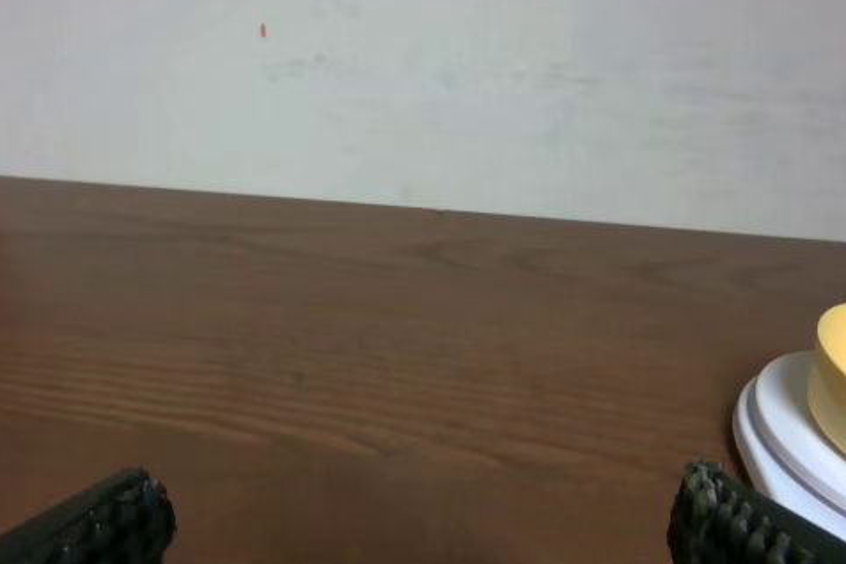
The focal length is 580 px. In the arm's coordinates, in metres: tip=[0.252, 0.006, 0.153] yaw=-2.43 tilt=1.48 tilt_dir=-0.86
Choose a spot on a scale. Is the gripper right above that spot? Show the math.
Scale: at (814, 486)
Going straight down, the gripper lands: below the picture
Offset right in the picture ≈ 0.202 m
Offset up in the picture ≈ 0.131 m
Picture right, in the arm's axes = (cos(yaw), sin(yaw)) = (cos(-2.43), sin(-2.43)) = (-0.757, -0.653)
Picture up, in the arm's axes = (-sin(yaw), cos(yaw)) = (0.653, -0.757)
Move = offset right × picture right + offset up × picture up = 0.202 × (-0.757, -0.653) + 0.131 × (0.653, -0.757) = (-0.067, -0.231) m
Goal = tip + move = (0.252, 0.006) + (-0.067, -0.231) = (0.185, -0.225) m
Length of the move = √((-0.067)² + (-0.231)²) = 0.241 m
Lined up (within 0.02 m)? 0.241 ≥ 0.02, so no
